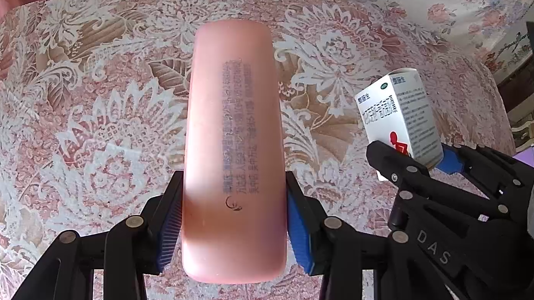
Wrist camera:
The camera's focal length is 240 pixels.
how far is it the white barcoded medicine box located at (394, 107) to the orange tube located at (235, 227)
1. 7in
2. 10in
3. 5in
3
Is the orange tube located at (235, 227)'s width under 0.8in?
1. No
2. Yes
1
